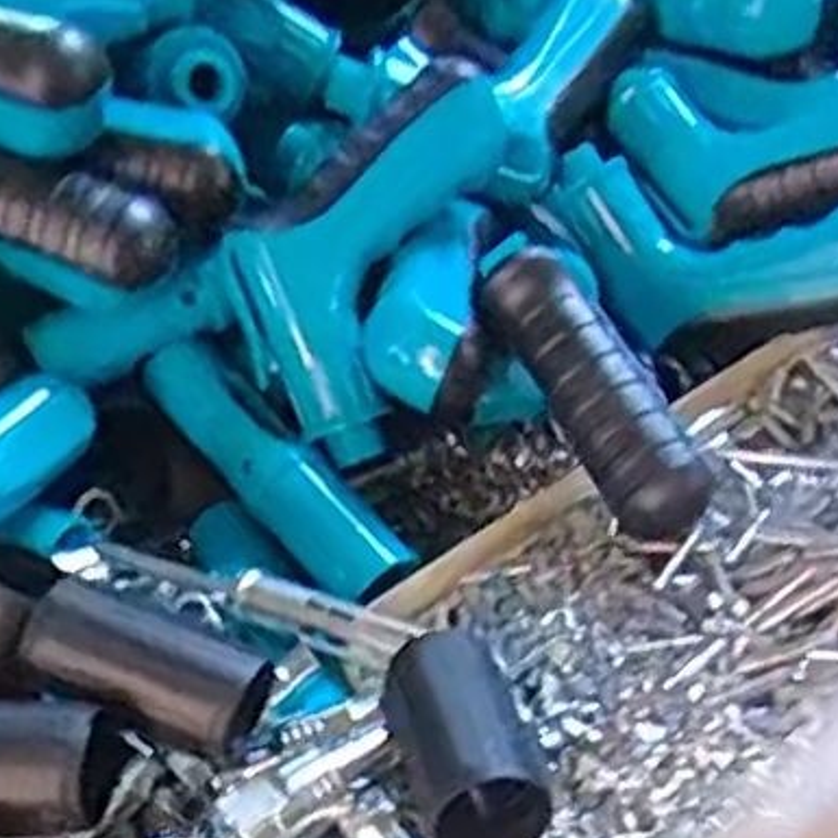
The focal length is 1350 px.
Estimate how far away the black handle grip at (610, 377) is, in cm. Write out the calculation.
Edges: (505, 253), (688, 533)
Actual size ≈ 11.2 cm
Apparent size = √((688 − 505)² + (533 − 253)²) = 334 px
Distance from the camera = focal length × actual size ÷ apparent size = 1350 × 11.2 ÷ 334 = 45.3 cm
